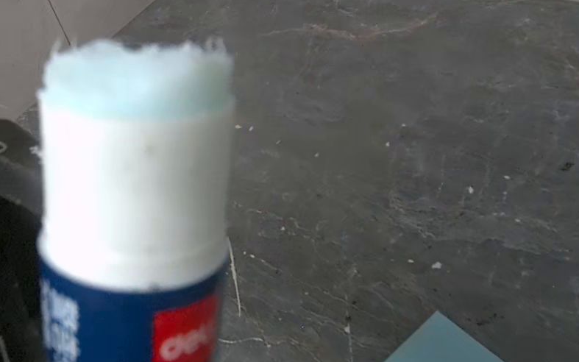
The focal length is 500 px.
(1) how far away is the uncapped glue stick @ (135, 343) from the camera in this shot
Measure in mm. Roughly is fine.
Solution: 53 mm
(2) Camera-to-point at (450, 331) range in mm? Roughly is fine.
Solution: 373 mm
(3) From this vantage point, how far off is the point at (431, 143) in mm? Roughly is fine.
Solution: 473 mm
